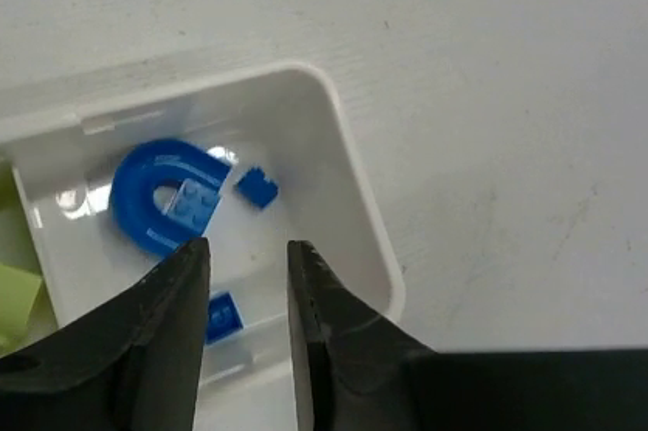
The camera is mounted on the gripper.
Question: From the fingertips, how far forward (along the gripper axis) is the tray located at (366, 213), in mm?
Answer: 41 mm

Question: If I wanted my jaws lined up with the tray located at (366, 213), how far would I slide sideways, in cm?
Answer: right 3.5 cm

